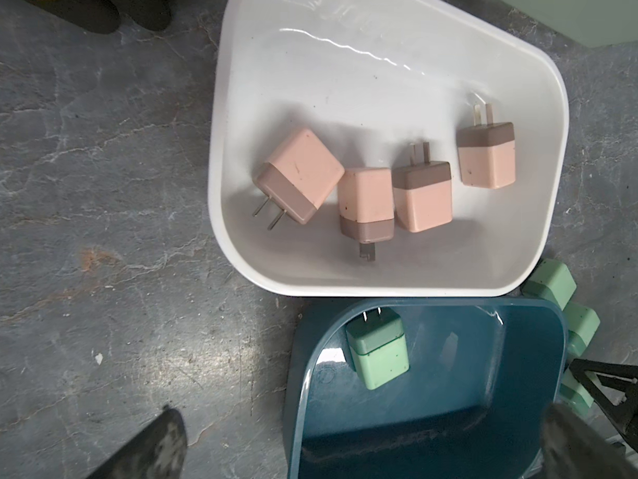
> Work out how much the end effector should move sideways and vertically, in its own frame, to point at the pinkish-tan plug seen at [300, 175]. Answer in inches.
It's 1.4 inches to the left and 1.0 inches up.
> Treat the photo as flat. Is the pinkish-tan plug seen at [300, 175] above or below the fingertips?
In the photo, the pinkish-tan plug seen at [300, 175] is above the fingertips.
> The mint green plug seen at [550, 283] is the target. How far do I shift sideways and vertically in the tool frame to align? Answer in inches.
In the tool frame, pointing the fingers straight at the mint green plug seen at [550, 283] calls for a shift of 7.5 inches to the right and 4.0 inches down.
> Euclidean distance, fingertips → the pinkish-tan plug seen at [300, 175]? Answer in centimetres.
roughly 15.7 centimetres
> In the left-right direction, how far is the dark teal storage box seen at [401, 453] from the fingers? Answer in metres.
Maybe 0.039 metres to the right.
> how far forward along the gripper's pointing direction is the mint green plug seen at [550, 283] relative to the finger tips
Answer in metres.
0.229 metres.
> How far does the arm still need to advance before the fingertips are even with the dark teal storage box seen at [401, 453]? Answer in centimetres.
Close to 13.5 centimetres.
